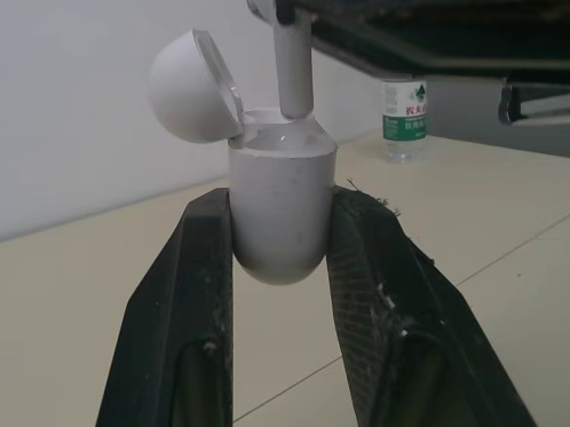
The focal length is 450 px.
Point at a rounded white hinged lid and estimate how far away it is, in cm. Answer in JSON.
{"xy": [191, 87], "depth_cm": 7.6}
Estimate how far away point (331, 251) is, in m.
0.087
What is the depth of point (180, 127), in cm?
8.2
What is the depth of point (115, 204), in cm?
64.3
